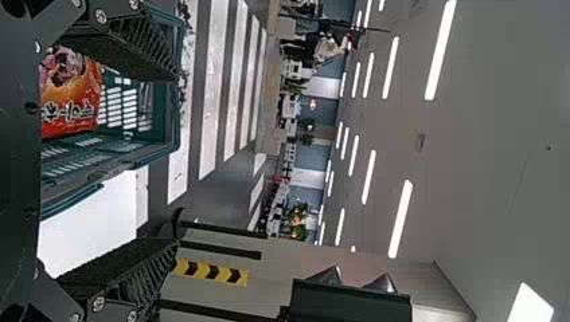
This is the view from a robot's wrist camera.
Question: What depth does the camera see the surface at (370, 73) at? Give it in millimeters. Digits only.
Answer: 8093

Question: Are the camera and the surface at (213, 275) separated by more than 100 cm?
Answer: yes

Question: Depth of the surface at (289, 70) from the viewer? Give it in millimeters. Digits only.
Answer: 8944

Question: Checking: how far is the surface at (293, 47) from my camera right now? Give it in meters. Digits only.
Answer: 8.758

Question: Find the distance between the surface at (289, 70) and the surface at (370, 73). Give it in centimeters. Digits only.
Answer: 241.0

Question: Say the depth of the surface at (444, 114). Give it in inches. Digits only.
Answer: 136.0

